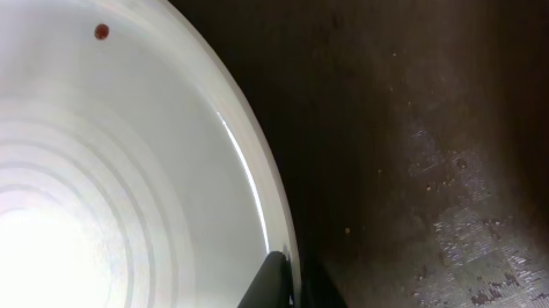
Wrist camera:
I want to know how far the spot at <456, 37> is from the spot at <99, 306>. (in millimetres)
131 millimetres
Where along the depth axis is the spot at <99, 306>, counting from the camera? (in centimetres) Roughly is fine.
12 centimetres
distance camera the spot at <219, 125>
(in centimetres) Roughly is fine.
10 centimetres
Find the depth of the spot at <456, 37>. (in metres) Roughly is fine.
0.09 metres
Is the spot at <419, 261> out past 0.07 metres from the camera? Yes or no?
yes
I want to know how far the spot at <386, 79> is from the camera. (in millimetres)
95 millimetres
